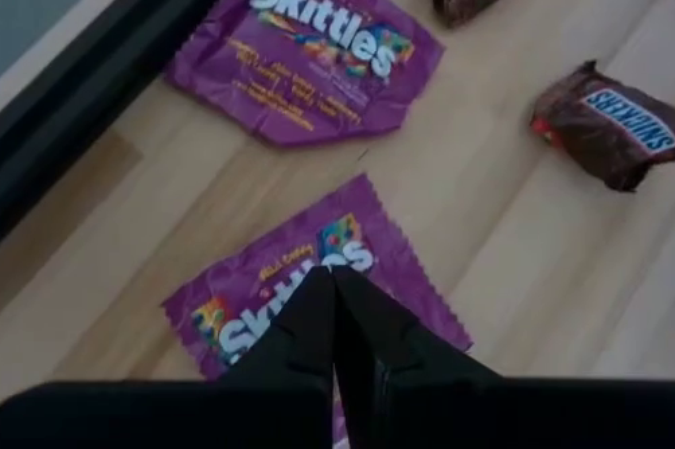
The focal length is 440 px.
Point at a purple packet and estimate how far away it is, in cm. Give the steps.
Location: (305, 54)
Opposite edges: (218, 2), (403, 117)
Apparent size = √((403 - 218)² + (117 - 2)²) = 218 px
Physical size ≈ 7.9 cm
Distance = focal length · physical size / apparent size = 440 · 7.9 / 218 = 15.9 cm
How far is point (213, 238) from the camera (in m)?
0.15
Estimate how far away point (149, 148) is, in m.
0.15
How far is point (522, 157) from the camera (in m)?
0.17
